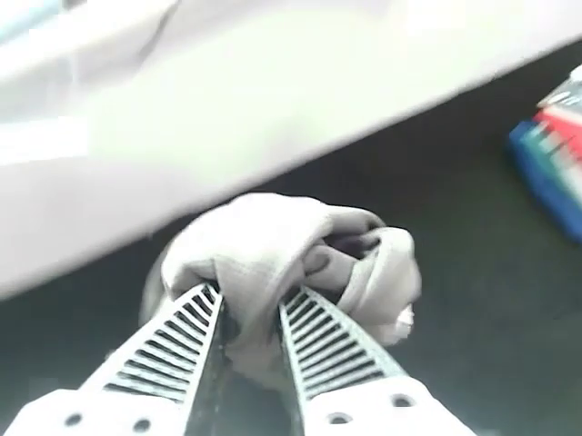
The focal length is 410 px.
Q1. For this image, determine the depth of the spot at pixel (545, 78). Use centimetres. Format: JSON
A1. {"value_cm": 63.4}

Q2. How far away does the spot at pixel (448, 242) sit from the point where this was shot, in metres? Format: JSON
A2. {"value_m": 0.505}

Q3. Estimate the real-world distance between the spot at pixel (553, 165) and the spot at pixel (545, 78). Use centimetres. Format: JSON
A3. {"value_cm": 20.2}

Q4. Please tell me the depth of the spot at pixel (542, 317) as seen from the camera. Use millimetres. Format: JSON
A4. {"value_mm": 404}

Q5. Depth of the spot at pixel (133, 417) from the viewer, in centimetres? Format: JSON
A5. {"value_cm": 7.1}

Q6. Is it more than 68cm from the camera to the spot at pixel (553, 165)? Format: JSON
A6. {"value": false}

